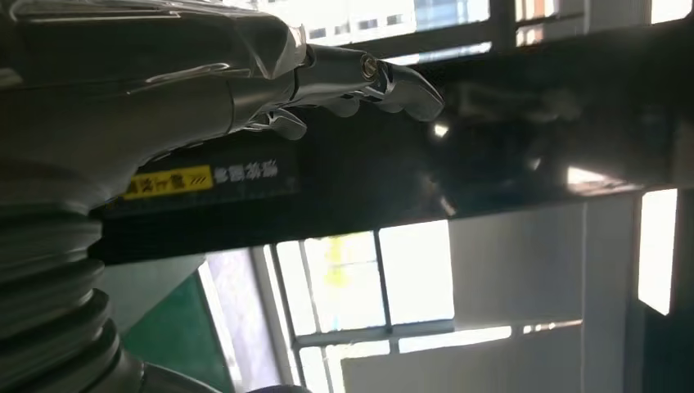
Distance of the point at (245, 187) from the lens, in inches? 13.2
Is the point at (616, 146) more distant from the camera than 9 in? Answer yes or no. yes
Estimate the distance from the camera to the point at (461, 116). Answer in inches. 12.5
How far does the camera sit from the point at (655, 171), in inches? 12.7
